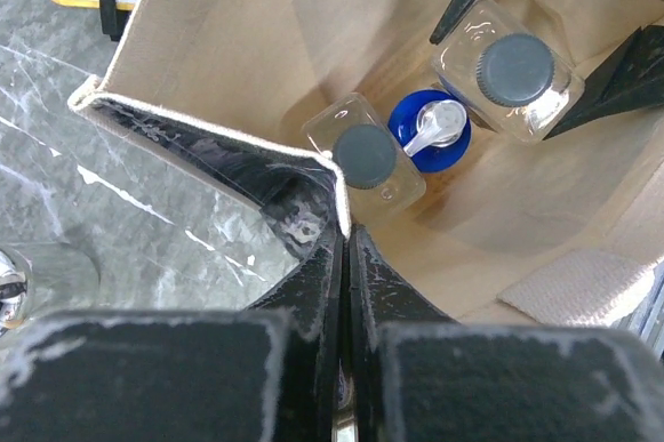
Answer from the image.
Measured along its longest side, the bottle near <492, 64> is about 7 cm.
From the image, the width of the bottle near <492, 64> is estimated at 5 cm.
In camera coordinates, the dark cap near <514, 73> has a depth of 22 cm.
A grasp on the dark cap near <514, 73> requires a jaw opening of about 4 cm.
